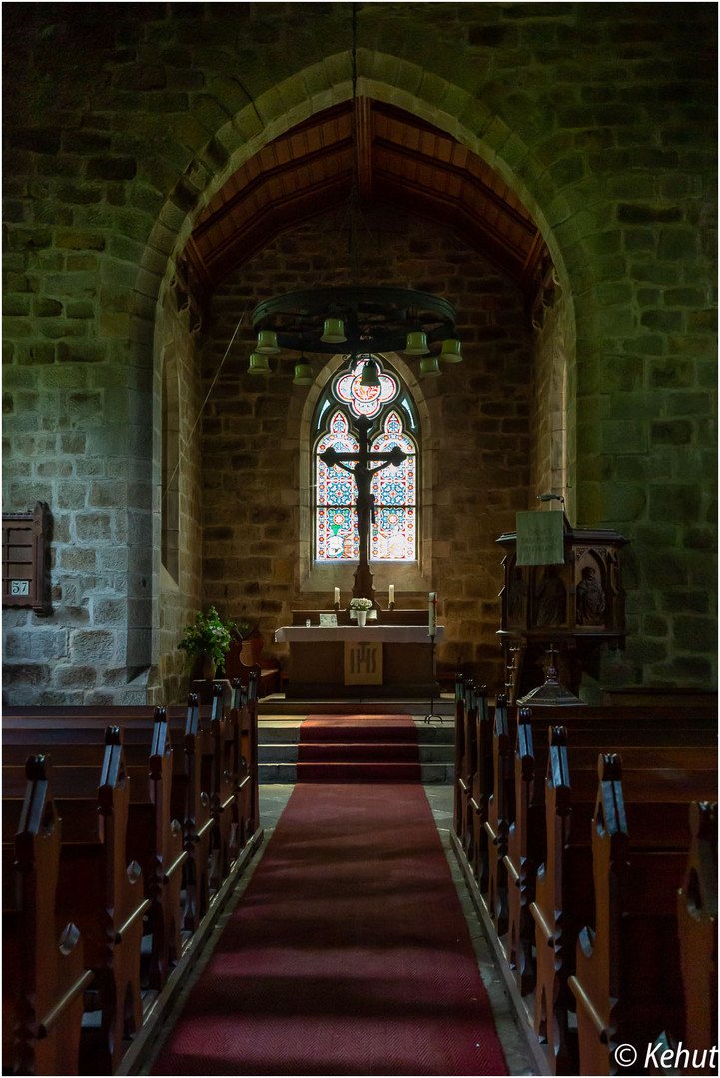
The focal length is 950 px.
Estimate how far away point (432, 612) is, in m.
6.711
